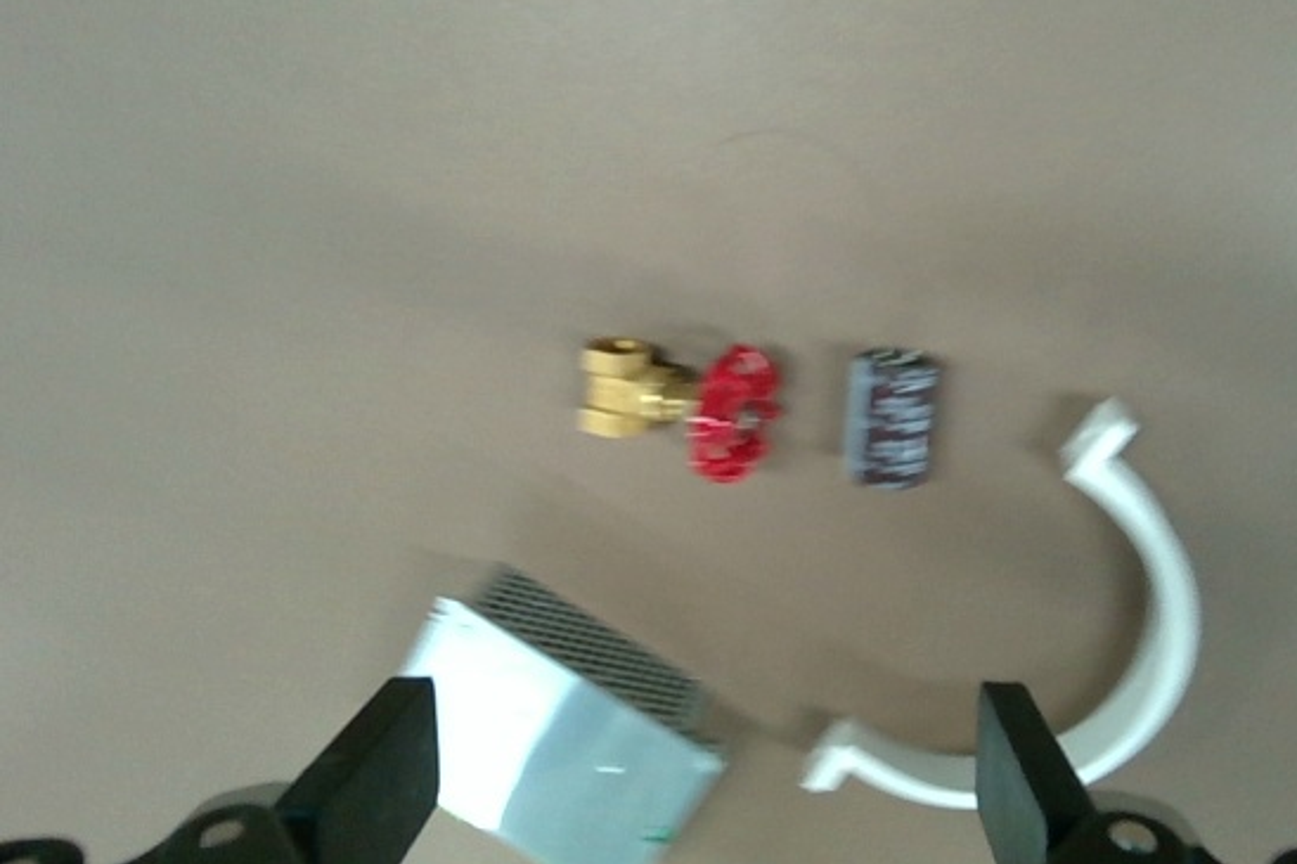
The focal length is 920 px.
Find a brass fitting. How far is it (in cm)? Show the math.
Position in the image: (633, 391)
Opposite edges: (637, 342), (637, 434)
Size in pixels = 434 - 342 = 92 px
True size ~ 3.5 cm
Distance from the camera = focal length * true size / size in pixels = 920 * 3.5 / 92 = 35.0 cm
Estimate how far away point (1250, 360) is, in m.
0.327
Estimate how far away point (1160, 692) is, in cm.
34.2
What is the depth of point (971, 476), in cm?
35.7
